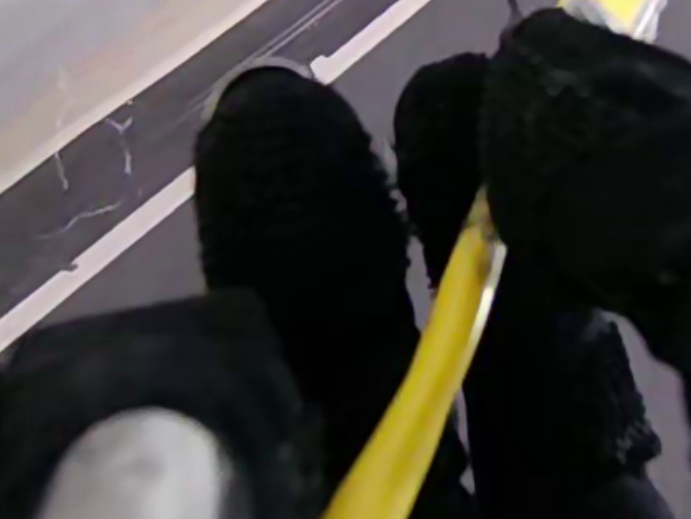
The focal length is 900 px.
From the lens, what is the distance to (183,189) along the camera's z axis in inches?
19.12

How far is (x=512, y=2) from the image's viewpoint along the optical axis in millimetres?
585

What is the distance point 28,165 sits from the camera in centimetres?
46.1

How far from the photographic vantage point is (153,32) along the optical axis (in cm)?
49.0

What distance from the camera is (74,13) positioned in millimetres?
410

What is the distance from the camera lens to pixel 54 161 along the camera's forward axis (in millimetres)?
465

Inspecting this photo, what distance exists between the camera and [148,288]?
471mm
